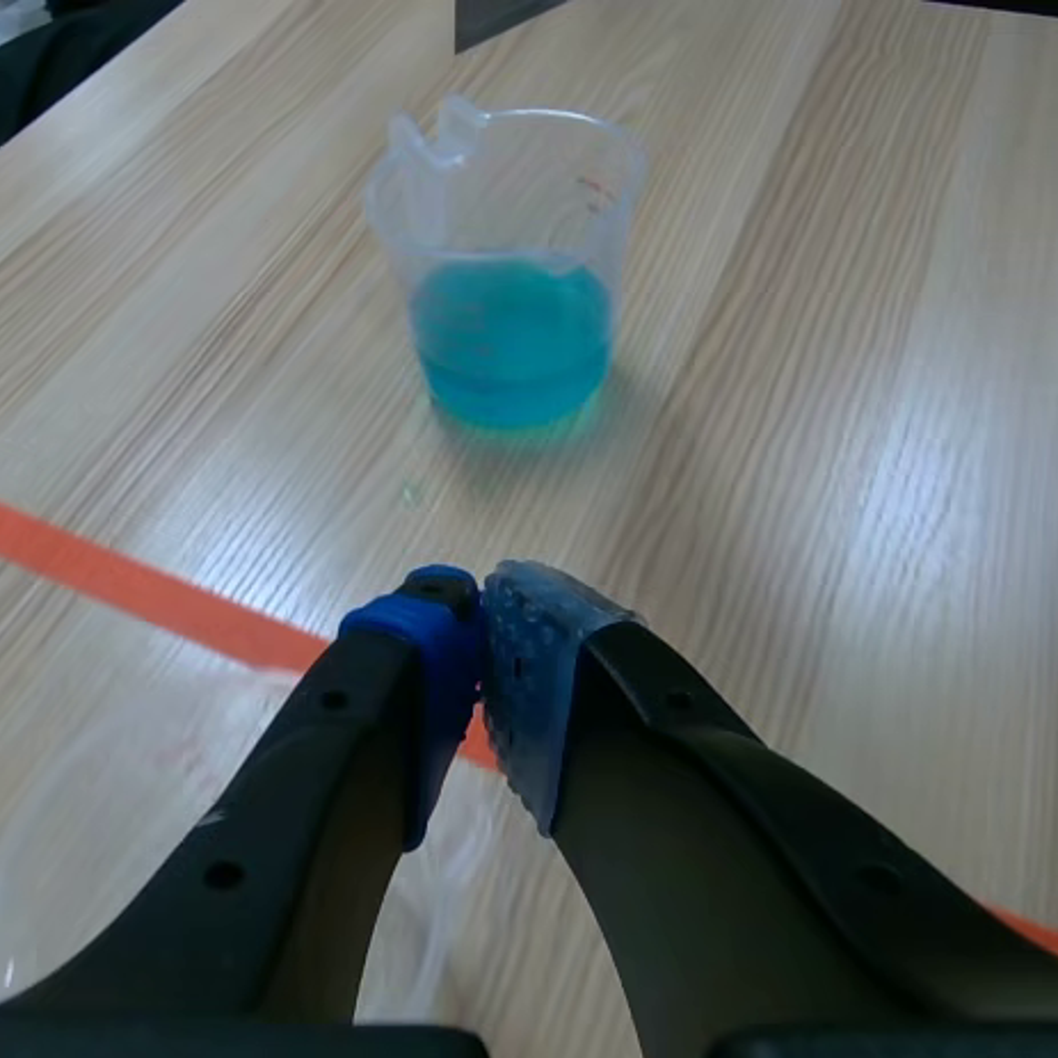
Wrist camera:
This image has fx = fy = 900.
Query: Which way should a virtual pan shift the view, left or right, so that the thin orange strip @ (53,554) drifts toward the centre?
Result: left
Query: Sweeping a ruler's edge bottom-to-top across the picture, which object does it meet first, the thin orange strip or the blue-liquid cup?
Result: the thin orange strip
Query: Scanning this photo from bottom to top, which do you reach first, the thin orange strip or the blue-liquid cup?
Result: the thin orange strip
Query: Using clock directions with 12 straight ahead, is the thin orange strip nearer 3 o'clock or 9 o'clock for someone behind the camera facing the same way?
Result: 9 o'clock
